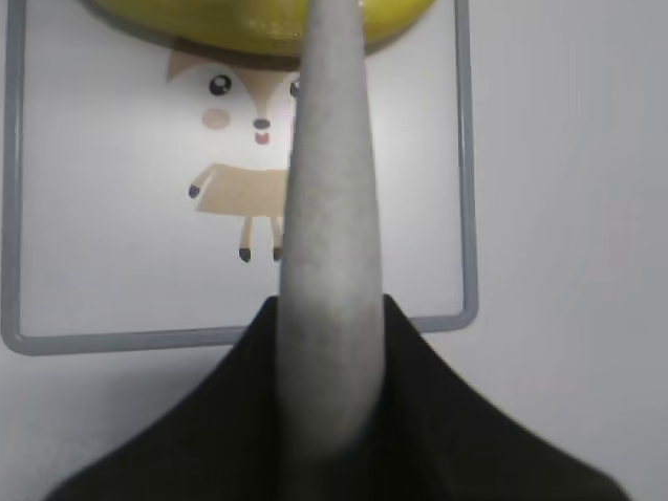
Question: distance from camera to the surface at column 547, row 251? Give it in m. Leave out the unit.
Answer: 0.271

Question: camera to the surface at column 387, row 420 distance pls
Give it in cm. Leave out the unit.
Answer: 9.0

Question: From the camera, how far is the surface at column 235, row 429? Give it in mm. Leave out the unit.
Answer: 71

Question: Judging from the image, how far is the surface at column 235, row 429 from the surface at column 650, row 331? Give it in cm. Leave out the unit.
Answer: 27.8

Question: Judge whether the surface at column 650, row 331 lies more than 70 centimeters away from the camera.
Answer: No

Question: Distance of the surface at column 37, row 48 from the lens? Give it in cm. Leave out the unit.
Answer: 23.3

